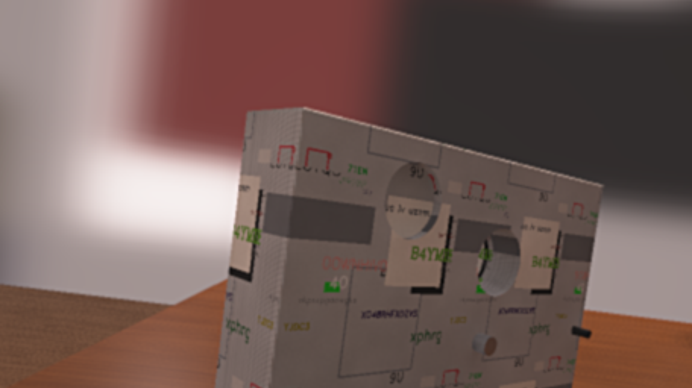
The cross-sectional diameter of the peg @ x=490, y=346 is 0.9 cm.
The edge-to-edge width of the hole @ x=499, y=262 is 3.2 cm.
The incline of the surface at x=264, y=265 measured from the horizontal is 90 deg.
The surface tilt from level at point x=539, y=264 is 90 deg.
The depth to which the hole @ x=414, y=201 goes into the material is 0.5 cm.
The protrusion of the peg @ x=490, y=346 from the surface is 0.7 cm.
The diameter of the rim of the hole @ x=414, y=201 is 3.1 cm.
